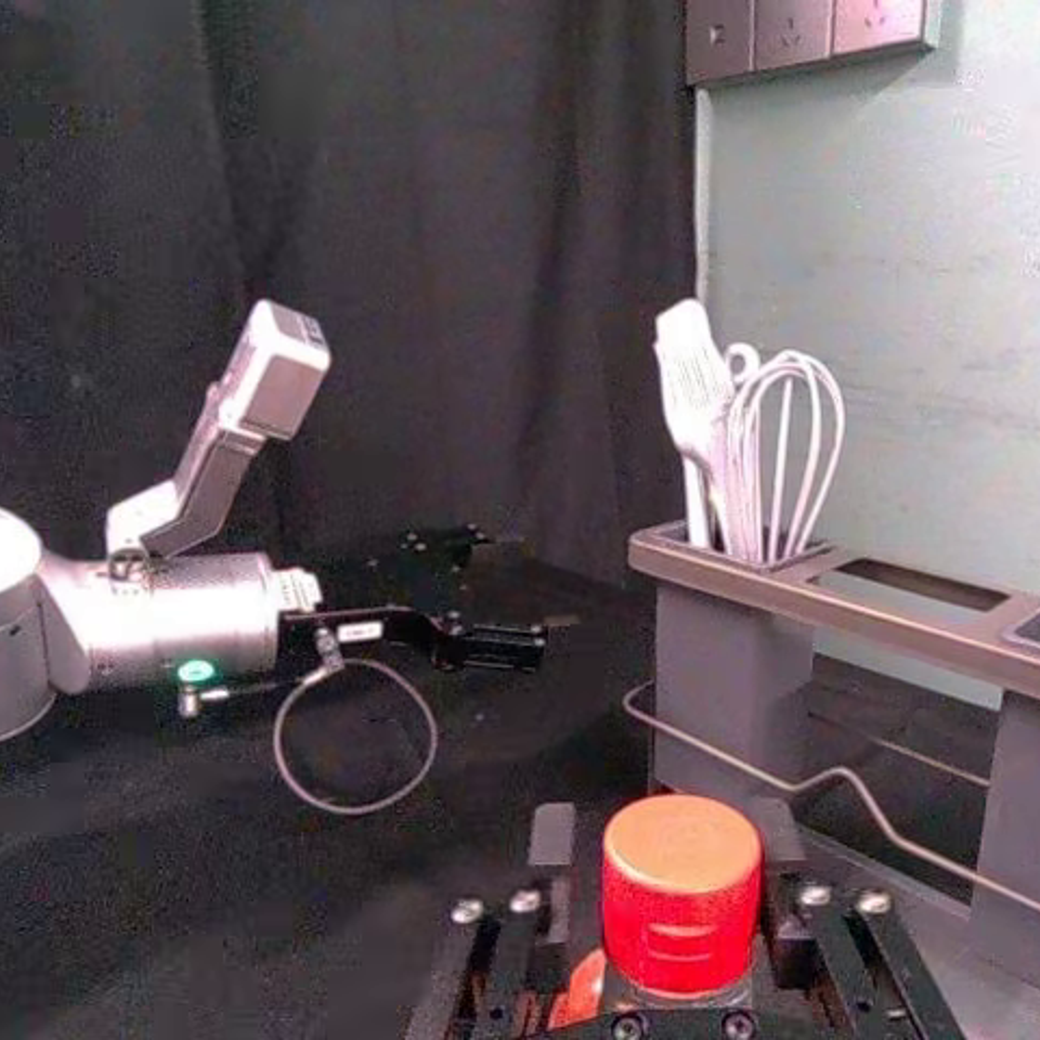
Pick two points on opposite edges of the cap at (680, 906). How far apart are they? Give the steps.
True span ≈ 2.7 cm
Endpoints: (680, 796), (680, 993)
Span in the image = 993 − 796 = 197 px
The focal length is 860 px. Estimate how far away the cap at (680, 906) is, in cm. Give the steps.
Distance from the camera = focal length × true span / span in the image = 860 × 2.7 / 197 = 11.8 cm
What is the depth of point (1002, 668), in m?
0.26
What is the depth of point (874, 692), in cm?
58.3
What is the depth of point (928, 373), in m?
0.84
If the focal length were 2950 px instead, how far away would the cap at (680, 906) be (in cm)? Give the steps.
Distance from the camera = focal length × true span / span in the image = 2950 × 2.7 / 197 = 40.4 cm
